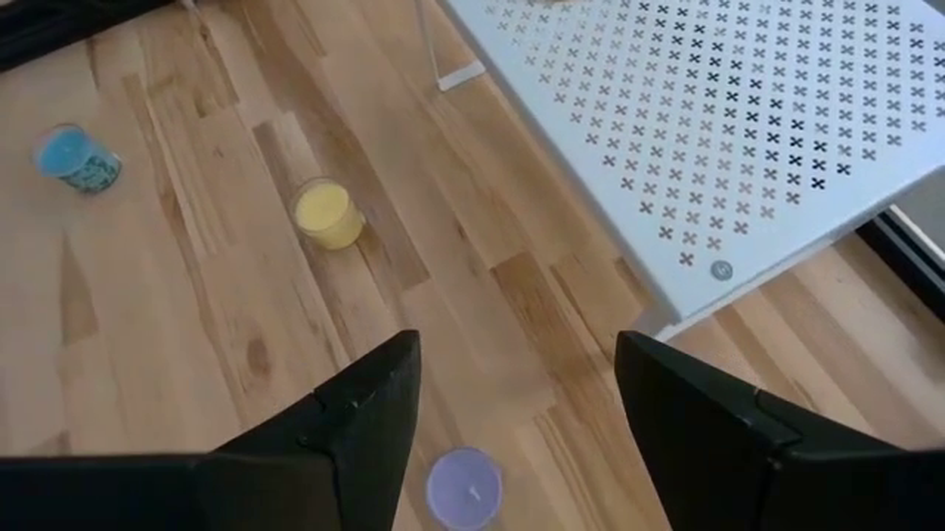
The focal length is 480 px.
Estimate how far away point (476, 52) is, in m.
0.293
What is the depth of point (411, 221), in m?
0.420
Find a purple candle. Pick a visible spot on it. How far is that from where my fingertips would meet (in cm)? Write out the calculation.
Where the fingertips would meet: at (525, 349), depth: about 10.9 cm
Purple candle: at (464, 481), depth: about 30.9 cm
Forward = object depth - fingertip depth = 30.9 - 10.9 = 20.0 cm
Right of the fingertips: about -2.0 cm
Down from the fingertips: about 12.0 cm
Total distance = sqrt(forward^2 + right^2 + down^2) = sqrt(20.0^2 + (-2.0)^2 + 12.0^2) = 23.4 cm
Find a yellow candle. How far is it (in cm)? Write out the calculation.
Position in the image: (330, 220)
Opposite edges: (300, 192), (358, 236)
Apparent span = sqrt((358 - 300)^2 + (236 - 192)^2) = 73 px
Physical span: about 5.8 cm
Distance from the camera = focal length * physical span / apparent span = 480 * 5.8 / 73 = 38.1 cm
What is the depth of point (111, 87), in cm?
50.5
